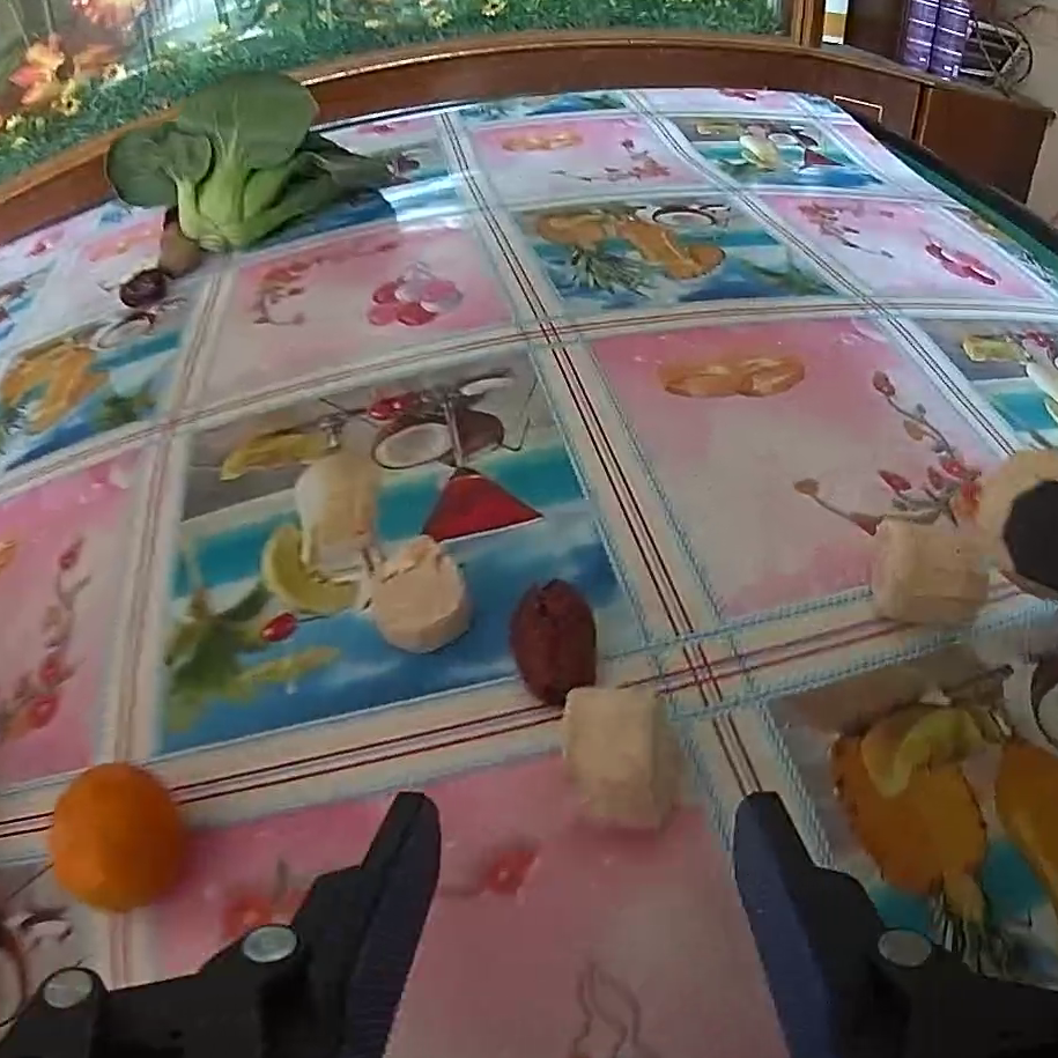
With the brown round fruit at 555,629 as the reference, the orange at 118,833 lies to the left in the picture.
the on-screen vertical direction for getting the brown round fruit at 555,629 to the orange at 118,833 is down
